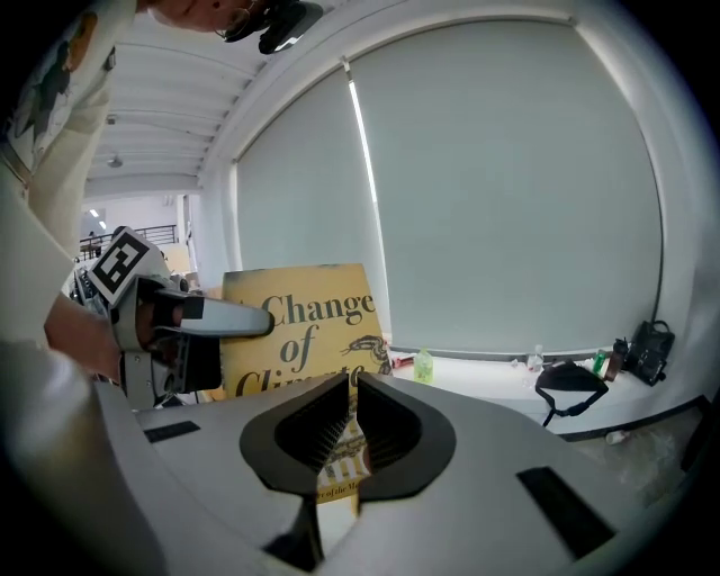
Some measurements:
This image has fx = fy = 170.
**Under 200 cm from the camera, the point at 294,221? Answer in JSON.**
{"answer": true}

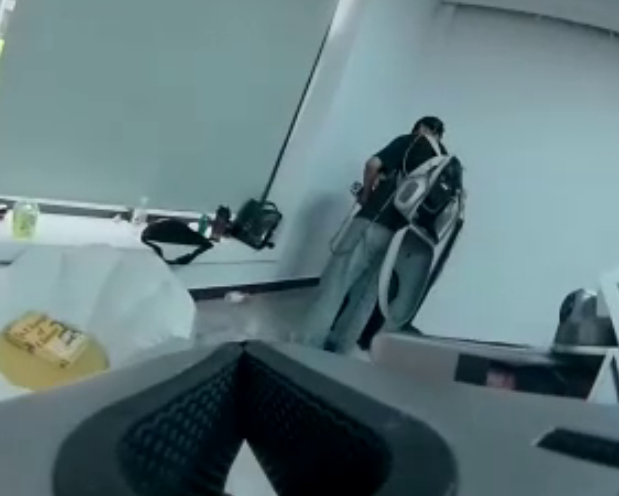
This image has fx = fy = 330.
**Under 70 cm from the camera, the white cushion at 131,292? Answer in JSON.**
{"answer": false}

